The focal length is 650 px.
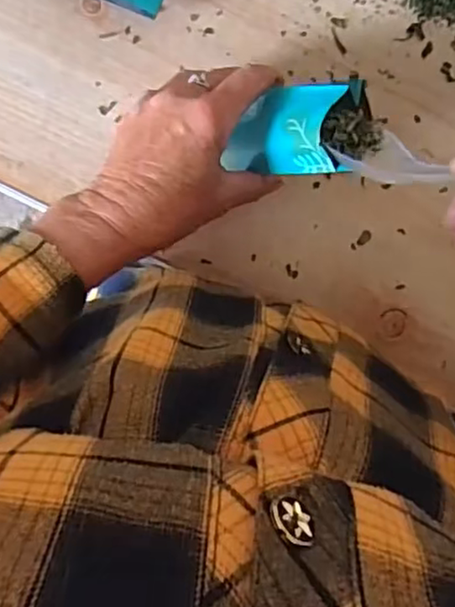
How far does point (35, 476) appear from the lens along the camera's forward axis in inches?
7.39

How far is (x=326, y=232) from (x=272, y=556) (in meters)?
0.298

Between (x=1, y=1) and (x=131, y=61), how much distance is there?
0.096m

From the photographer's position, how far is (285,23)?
43.5 centimetres

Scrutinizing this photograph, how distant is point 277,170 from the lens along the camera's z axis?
362 millimetres

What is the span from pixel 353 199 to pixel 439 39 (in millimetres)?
129

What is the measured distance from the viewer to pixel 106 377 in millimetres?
276

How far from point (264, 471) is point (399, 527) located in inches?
1.72

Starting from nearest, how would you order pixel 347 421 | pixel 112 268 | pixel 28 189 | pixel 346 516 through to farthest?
pixel 346 516, pixel 347 421, pixel 112 268, pixel 28 189

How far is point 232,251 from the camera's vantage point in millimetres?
436

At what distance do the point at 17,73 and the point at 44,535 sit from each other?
348 mm

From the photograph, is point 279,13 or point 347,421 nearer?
point 347,421

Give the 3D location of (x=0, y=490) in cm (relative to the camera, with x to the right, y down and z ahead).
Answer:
(-6.0, 4.9, 18.0)

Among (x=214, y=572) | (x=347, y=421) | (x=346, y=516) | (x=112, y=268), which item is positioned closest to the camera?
(x=214, y=572)

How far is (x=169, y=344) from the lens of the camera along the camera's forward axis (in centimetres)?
30.3

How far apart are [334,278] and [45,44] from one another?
251 millimetres

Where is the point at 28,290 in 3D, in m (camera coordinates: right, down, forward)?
(-0.094, -0.007, 0.311)

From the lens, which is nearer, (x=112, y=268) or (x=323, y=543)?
(x=323, y=543)

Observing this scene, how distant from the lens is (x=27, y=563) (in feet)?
0.514

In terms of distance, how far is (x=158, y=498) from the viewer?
7.37 inches

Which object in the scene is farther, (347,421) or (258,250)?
(258,250)

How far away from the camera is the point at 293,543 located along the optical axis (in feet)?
0.589

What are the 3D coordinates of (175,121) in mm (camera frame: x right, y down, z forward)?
(-28, -95, 334)
